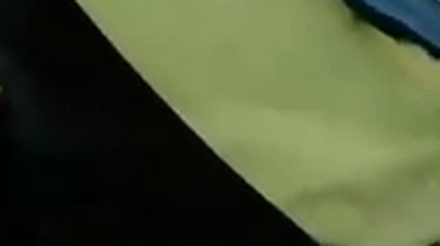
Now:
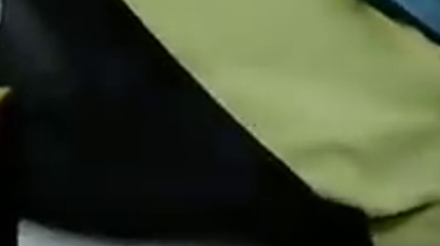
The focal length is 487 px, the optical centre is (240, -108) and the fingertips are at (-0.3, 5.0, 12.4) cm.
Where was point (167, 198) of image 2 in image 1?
out of view
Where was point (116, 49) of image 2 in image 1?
[98, 91]
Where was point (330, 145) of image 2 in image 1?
[330, 189]
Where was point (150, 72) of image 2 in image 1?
[137, 116]
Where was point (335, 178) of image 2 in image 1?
[337, 224]
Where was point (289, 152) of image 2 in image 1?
[287, 200]
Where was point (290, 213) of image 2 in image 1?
out of view
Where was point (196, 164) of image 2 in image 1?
[188, 219]
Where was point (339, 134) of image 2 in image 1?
[340, 175]
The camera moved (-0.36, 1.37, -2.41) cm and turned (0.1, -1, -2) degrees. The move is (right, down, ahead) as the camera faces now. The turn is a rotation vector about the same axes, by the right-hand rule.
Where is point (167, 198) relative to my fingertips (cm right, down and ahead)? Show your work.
Same point in image 1: out of view, so can't triangulate
Depth ≈ 17.8 cm
Right of the camera ≈ -3.2 cm
Down from the camera ≈ 13.2 cm
From the fingertips = (right, down, depth) − fingertips = (-3.2, 13.2, 17.8) − (-0.3, 5.0, 12.4) = (-2.9, 8.2, 5.4) cm
Between the fingers? no
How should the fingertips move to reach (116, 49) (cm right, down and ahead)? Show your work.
Same point in image 1: (98, 91)
Lens distortion: too large to triangulate
Depth ≈ 24.9 cm
Right of the camera ≈ -6.8 cm
Down from the camera ≈ 8.5 cm
From the fingertips = (right, down, depth) − fingertips = (-6.8, 8.5, 24.9) − (-0.3, 5.0, 12.4) = (-6.5, 3.5, 12.5) cm
Between the fingers? no
